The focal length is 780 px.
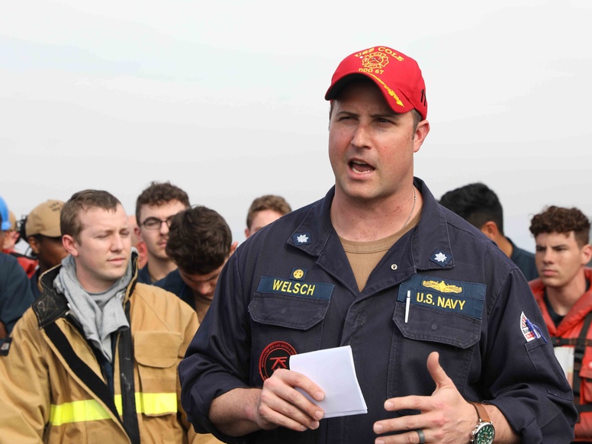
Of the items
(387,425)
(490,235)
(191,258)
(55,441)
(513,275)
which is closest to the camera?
(387,425)

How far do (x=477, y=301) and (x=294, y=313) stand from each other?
597 millimetres

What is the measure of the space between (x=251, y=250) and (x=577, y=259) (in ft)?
10.2

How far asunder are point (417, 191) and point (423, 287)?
469 mm

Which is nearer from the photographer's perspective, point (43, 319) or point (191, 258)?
point (43, 319)

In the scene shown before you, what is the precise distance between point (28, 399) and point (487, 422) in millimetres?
2442

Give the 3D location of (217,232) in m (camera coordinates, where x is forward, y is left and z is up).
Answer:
(4.85, 0.49, -0.06)

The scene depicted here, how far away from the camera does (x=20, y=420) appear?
379 centimetres

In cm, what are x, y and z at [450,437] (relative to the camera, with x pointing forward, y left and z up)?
(223, -44, -61)

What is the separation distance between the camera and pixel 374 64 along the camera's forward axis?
2.64m

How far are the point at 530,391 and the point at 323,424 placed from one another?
0.66 meters

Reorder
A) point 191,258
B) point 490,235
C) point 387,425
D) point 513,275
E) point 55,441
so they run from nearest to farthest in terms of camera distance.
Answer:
point 387,425
point 513,275
point 55,441
point 191,258
point 490,235

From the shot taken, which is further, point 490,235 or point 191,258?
point 490,235

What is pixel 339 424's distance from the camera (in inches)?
98.0

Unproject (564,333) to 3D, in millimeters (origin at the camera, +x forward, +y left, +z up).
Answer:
(5046, -1724, -714)

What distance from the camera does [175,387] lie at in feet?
13.1

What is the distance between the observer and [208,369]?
274 centimetres

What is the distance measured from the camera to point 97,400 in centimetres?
384

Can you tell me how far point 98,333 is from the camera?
156 inches

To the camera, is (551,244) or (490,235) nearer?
(551,244)

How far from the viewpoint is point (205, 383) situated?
268 cm

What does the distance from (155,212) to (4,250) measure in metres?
2.98

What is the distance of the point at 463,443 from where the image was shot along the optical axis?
7.47 feet
